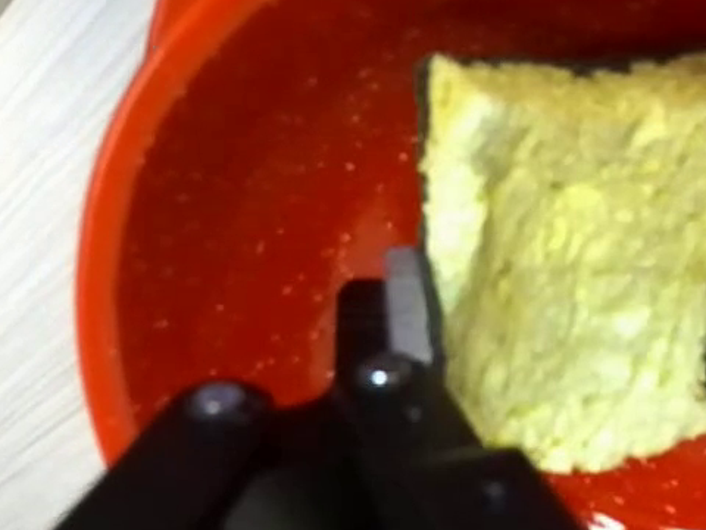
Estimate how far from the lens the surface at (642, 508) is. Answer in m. 0.200
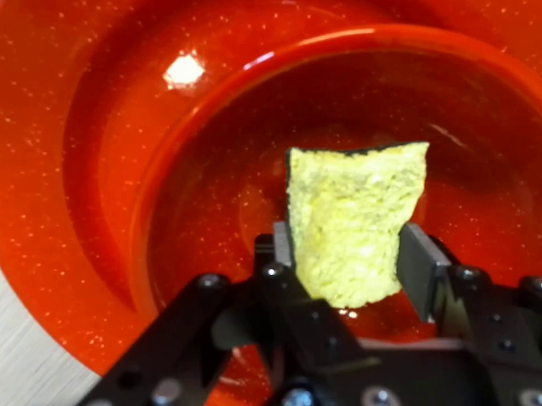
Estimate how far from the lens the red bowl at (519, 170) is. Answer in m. 0.165
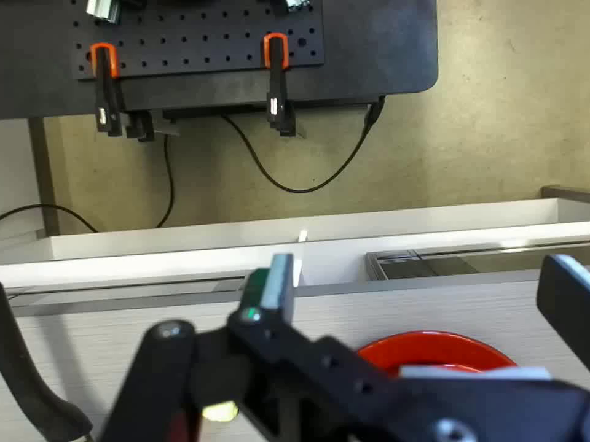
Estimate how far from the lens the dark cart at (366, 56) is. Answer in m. 0.554
